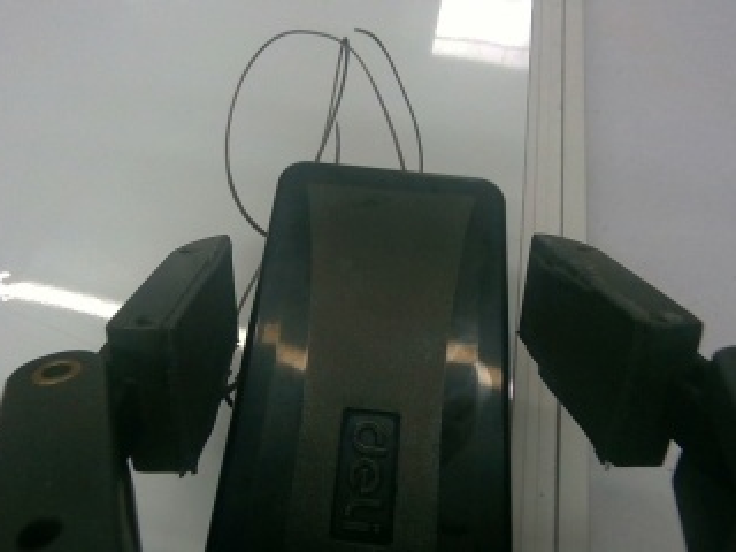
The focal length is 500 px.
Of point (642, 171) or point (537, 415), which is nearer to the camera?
point (537, 415)

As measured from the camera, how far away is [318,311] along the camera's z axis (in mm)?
84

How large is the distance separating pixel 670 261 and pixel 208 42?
163mm

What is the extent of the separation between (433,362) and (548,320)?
0.079ft

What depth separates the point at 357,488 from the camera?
0.073m

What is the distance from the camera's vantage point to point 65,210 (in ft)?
0.470

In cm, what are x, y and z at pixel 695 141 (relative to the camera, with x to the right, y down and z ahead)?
(10.8, -4.4, 16.9)

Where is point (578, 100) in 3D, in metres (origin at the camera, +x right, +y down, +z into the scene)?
(0.065, -0.055, 0.158)

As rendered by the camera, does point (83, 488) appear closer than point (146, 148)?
Yes

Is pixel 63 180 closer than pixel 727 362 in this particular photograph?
No

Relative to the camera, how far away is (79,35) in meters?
0.167

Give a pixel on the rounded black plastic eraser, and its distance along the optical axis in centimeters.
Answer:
(380,346), 8.2 centimeters

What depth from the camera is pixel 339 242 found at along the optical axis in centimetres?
8.9

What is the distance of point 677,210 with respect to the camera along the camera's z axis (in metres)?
0.158

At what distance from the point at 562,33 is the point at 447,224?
12.0 cm

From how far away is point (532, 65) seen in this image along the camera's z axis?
16.6cm

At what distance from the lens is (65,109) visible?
156 millimetres
